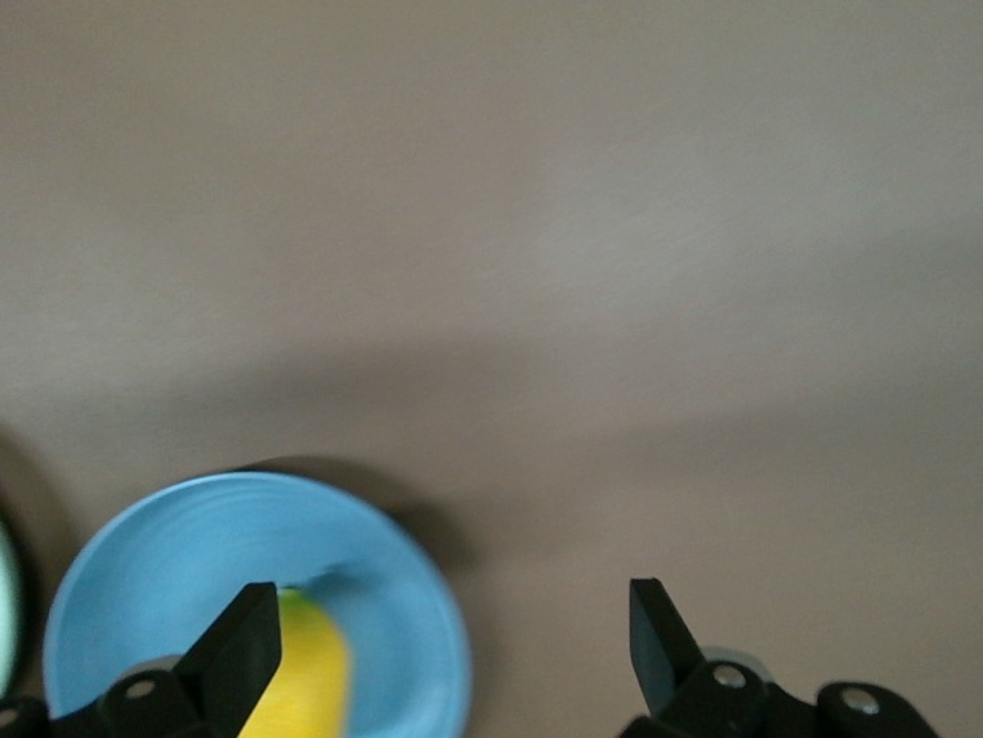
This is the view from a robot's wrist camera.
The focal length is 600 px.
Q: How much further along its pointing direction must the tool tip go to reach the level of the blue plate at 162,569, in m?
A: 0.127 m.
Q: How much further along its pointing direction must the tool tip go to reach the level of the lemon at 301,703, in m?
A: 0.077 m.
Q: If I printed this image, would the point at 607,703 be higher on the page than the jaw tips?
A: No.
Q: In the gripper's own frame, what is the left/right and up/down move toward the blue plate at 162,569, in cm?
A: Left by 15.5 cm, then down by 5.4 cm.
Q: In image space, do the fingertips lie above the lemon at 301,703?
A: Yes.
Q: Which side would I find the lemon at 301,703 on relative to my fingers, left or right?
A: Left.
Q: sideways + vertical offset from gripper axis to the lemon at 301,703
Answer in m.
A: Left by 0.071 m, then down by 0.090 m.
